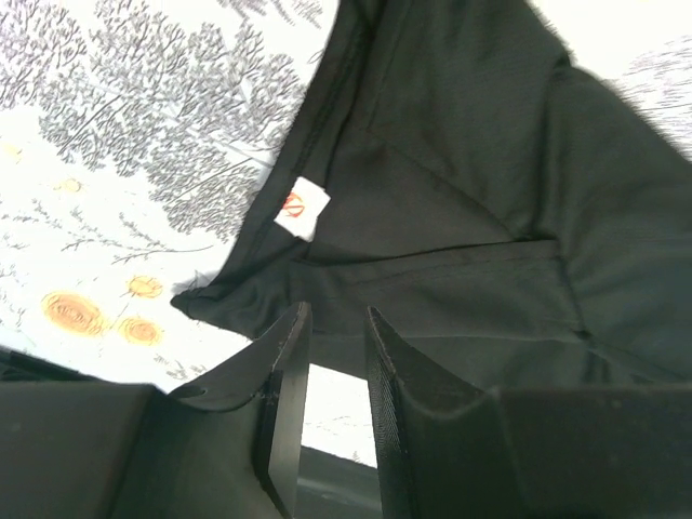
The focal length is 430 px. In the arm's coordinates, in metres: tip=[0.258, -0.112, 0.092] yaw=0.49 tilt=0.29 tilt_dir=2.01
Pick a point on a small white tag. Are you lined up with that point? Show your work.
Small white tag: pixel (306, 202)
Where the gripper would land: (333, 217)
Offset right in the image ≈ -0.013 m
Offset up in the image ≈ 0.008 m
Image right, in the arm's axes = (cos(yaw), sin(yaw)) = (cos(0.49), sin(0.49)) = (0.882, 0.471)
Image up, in the arm's axes = (-sin(yaw), cos(yaw)) = (-0.471, 0.882)
Move = offset right · image right + offset up · image up = -0.013 · (0.882, 0.471) + 0.008 · (-0.471, 0.882) = (-0.015, 0.001) m
New position = tip + move = (0.258, -0.112) + (-0.015, 0.001) = (0.243, -0.111) m
Distance to move = √((-0.015)² + 0.001²) = 0.015 m
Lined up (within 0.02 m)? 0.015 < 0.02, so yes
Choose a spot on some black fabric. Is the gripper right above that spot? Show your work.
Black fabric: pixel (508, 213)
Where the gripper would land: (333, 217)
Offset right in the image ≈ 0.086 m
Offset up in the image ≈ 0.003 m
Image right, in the arm's axes = (cos(yaw), sin(yaw)) = (cos(0.49), sin(0.49)) = (0.882, 0.471)
Image up, in the arm's axes = (-sin(yaw), cos(yaw)) = (-0.471, 0.882)
Move = offset right · image right + offset up · image up = 0.086 · (0.882, 0.471) + 0.003 · (-0.471, 0.882) = (0.074, 0.043) m
New position = tip + move = (0.258, -0.112) + (0.074, 0.043) = (0.332, -0.069) m
Distance to move = √(0.074² + 0.043²) = 0.086 m
Lined up (within 0.02 m)? 0.086 ≥ 0.02, so no
